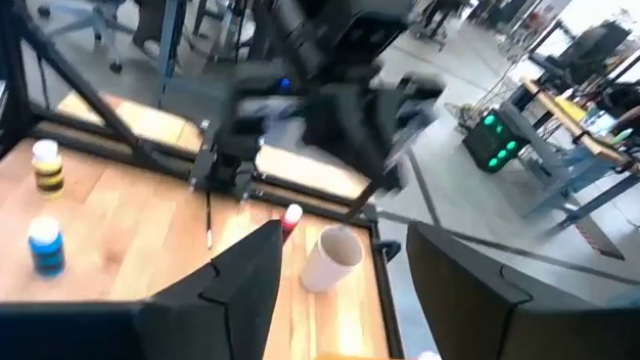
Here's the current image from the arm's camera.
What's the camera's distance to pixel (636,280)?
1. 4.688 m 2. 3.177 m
2.

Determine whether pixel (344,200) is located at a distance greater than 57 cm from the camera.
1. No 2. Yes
2.

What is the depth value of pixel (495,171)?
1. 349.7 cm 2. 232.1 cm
1.

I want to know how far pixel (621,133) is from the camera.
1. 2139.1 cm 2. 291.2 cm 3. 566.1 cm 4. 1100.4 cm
2.

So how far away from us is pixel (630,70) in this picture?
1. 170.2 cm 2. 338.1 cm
2.

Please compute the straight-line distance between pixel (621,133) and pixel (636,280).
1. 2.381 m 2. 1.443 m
2.

